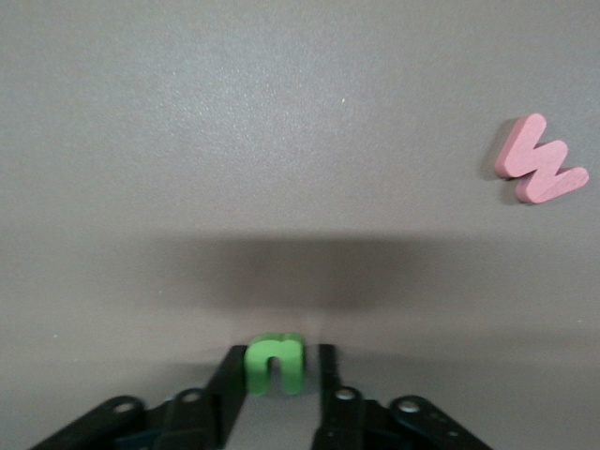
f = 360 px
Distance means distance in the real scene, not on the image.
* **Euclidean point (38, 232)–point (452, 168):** 170 millimeters
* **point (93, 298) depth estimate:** 150 millimeters
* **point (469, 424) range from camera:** 161 millimeters
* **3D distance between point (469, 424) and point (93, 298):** 172 millimeters
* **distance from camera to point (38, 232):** 146 millimeters
